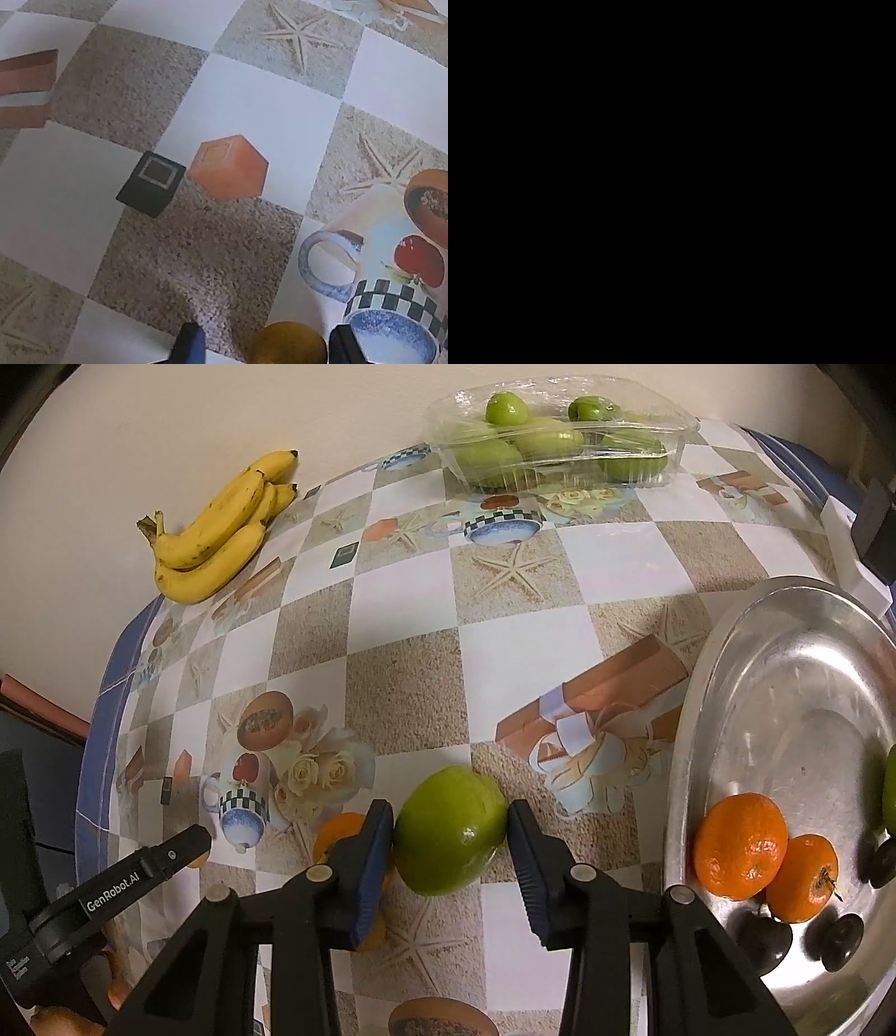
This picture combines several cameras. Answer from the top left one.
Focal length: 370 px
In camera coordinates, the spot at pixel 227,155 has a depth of 0.152 m.
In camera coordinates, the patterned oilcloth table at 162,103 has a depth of 0.161 m.
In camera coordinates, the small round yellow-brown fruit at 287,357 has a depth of 0.102 m.
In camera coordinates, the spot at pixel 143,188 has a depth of 0.145 m.
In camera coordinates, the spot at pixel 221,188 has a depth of 0.146 m.
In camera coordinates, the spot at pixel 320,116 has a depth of 0.162 m.
